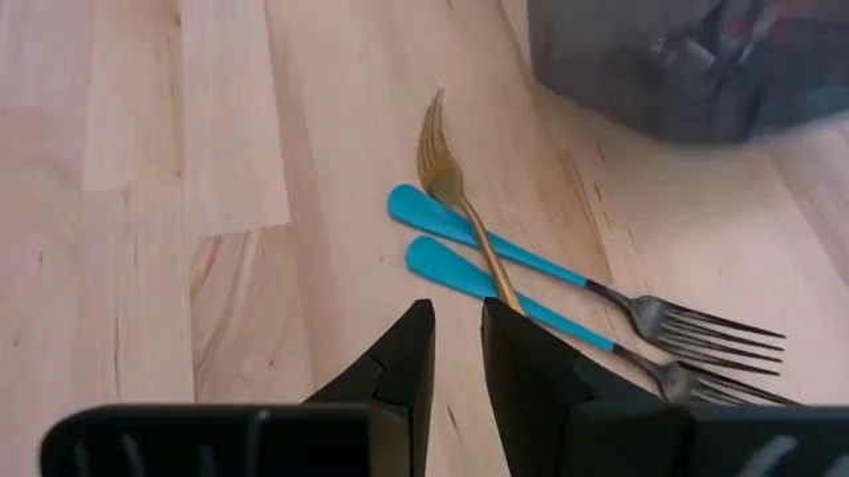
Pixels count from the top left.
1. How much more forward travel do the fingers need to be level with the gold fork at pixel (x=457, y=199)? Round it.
Approximately 11 centimetres.
